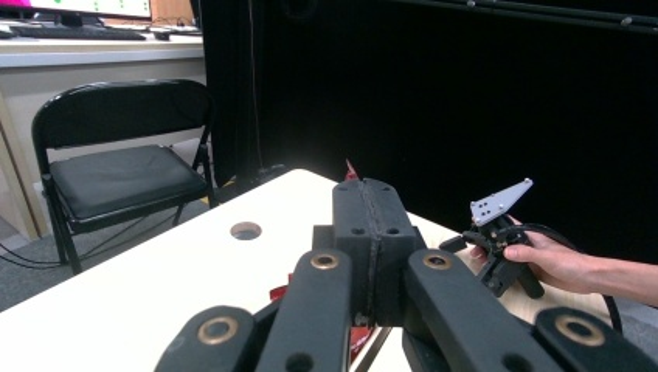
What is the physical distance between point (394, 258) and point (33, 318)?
45.7 cm

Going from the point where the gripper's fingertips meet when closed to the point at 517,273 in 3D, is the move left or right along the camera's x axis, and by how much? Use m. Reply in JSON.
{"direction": "right", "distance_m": 0.236}

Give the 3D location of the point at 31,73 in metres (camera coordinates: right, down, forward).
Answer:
(-1.031, -0.391, 1.159)

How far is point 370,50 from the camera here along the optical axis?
1.227 meters

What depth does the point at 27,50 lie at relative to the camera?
44.10 inches

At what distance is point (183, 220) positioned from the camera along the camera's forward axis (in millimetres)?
1595

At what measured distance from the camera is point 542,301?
49.4cm

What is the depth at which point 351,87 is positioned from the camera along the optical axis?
132.5 cm

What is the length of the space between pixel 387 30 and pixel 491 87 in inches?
15.92

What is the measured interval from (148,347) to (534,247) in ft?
1.587

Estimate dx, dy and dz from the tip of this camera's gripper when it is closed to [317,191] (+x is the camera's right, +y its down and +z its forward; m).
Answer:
(-0.034, 0.003, 0.576)

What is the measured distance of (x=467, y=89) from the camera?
1.066m

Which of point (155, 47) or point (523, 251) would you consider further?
point (155, 47)

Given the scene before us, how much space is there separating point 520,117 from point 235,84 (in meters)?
1.190

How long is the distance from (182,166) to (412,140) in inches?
32.74

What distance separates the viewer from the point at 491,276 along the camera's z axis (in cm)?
43.7

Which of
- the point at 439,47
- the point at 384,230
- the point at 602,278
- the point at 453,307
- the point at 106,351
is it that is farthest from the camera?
the point at 439,47

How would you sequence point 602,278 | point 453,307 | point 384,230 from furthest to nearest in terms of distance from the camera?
point 602,278 > point 384,230 > point 453,307

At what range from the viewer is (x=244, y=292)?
17.10 inches

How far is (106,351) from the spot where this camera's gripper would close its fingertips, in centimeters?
36.6

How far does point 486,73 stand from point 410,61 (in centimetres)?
25.3

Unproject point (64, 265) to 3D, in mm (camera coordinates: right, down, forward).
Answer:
(-978, 294, 1232)

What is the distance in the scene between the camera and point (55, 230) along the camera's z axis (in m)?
1.032

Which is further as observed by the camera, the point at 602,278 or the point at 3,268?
the point at 3,268

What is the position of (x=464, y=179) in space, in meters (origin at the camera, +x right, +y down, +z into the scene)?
(0.472, -0.025, 1.173)

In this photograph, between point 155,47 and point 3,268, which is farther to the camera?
point 155,47

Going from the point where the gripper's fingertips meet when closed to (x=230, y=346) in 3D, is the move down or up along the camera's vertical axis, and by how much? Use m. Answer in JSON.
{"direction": "down", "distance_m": 0.017}
